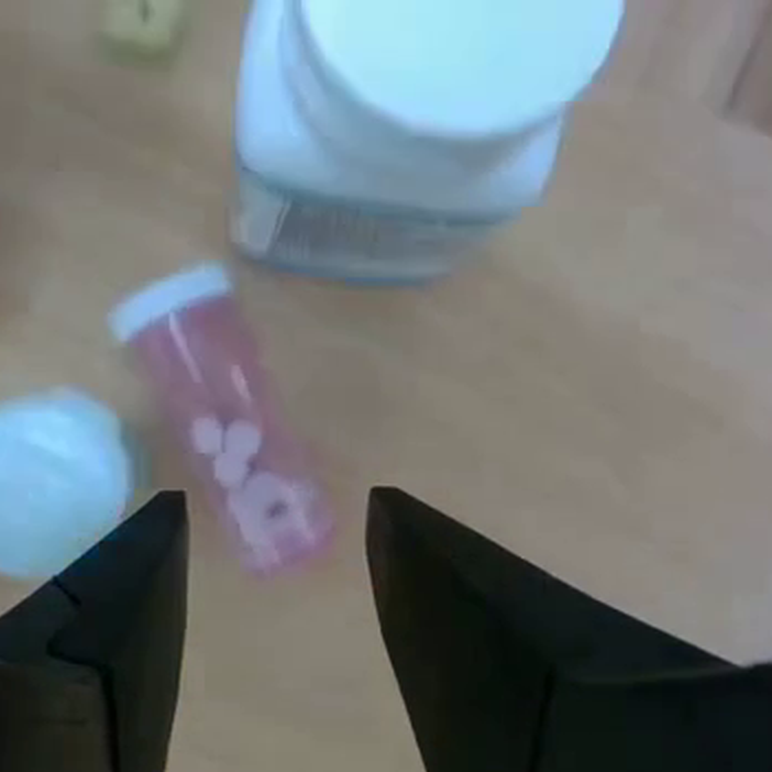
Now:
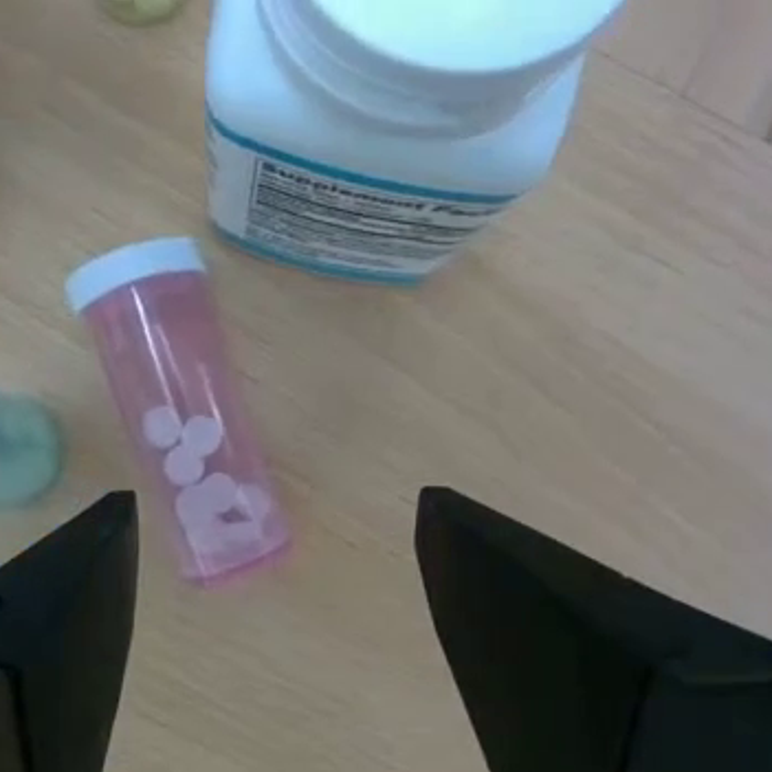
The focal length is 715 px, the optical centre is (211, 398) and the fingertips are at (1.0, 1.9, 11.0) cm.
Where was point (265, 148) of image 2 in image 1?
[291, 189]
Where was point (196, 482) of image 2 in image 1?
[243, 483]
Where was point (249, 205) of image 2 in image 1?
[275, 232]
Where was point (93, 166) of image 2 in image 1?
[117, 197]
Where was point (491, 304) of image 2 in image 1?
[495, 293]
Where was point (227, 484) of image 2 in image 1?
[271, 482]
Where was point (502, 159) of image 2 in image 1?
[500, 189]
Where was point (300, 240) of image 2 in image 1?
[321, 255]
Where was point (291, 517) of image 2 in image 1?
[333, 506]
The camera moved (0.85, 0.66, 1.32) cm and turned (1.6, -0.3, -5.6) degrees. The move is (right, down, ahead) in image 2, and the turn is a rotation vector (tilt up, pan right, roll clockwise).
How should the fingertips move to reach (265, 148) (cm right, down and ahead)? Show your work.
In image 1: (291, 189)
Lens distortion: small
Without the rotation = (291, 189) rotated by (-1.6, 0.3, 5.6) degrees = (313, 219)
Shift in y = 219 - 148 = 71 px
Pixels from centre = 219 - 398 = -179 px
Depth = (focal length · move down - pixels from centre · move ahead) / shift = (715 · 0.66 - (-179) · 1.32) / 71 = (471.9 - (-236.28)) / 71 = 708.18 / 71 = 10.0 cm
Right of the camera = (x - centre x) · depth / focal length = (265 - 211) · 10.0 / 715 = 0.8 cm
Down from the camera = (y - centre y) · depth / focal length = (148 - 398) · 10.0 / 715 = -3.5 cm
From the fingertips = (right, down, depth) - fingertips = (0.8, -3.5, 10.0) - (1.0, 1.9, 11.0) = (-0.2, -5.4, -1.0) cm
Between the fingers? no
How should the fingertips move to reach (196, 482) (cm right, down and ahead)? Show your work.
In image 1: (243, 483)
Lens distortion: small
Without the rotation = (243, 483) rotated by (-1.6, 0.3, 5.6) degrees = (237, 506)
Shift in x = 237 - 196 = 41 px
Pixels from centre = 237 - 211 = 26 px
Depth = (focal length · move right - pixels from centre · move ahead) / shift = (715 · 0.85 - 26 · 1.32) / 41 = (607.75 - 34.32) / 41 = 573.43 / 41 = 14.0 cm
Right of the camera = (x - centre x) · depth / focal length = (196 - 211) · 14.0 / 715 = -0.3 cm
Down from the camera = (y - centre y) · depth / focal length = (482 - 398) · 14.0 / 715 = 1.6 cm
From the fingertips = (right, down, depth) - fingertips = (-0.3, 1.6, 14.0) - (1.0, 1.9, 11.0) = (-1.3, -0.3, 3.0) cm
Between the fingers? no
